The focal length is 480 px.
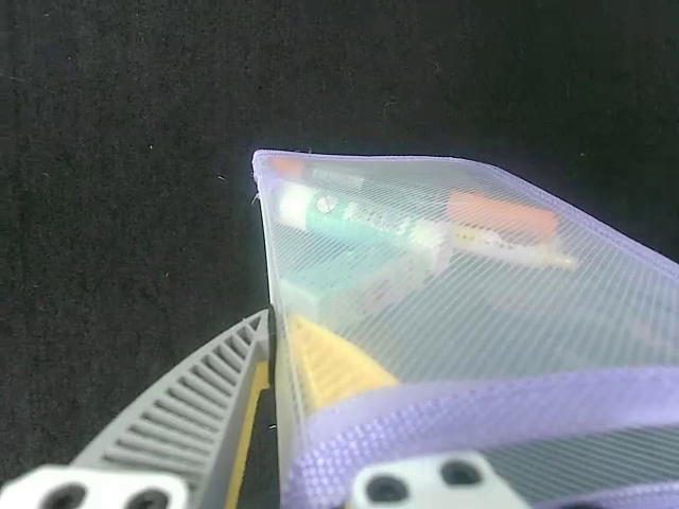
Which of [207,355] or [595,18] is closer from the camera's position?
[207,355]

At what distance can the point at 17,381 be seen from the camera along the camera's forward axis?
0.835 feet

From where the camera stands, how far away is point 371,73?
0.850ft

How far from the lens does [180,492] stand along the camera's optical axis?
0.233 feet

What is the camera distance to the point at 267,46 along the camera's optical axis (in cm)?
25.4

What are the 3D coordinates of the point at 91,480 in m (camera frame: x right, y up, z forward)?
(-0.035, -0.034, 0.072)

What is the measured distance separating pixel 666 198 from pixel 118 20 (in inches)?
12.57

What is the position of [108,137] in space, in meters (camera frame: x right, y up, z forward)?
(-0.114, 0.057, 0.252)

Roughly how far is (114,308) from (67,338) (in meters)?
0.03

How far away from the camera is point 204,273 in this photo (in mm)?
261

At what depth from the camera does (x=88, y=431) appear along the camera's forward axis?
0.848 ft

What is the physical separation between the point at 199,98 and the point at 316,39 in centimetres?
6.9

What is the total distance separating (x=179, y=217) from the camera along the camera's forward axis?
257 millimetres

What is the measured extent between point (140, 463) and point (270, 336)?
4.7 centimetres

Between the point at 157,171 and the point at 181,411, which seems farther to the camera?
the point at 157,171

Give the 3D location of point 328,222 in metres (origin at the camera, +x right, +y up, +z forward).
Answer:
(0.000, 0.012, 0.226)

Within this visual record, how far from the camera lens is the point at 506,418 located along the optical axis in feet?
0.31

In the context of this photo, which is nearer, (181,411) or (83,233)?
(181,411)

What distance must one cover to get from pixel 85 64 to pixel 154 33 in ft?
0.13

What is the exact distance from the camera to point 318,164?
0.26 meters

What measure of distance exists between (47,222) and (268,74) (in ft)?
0.46
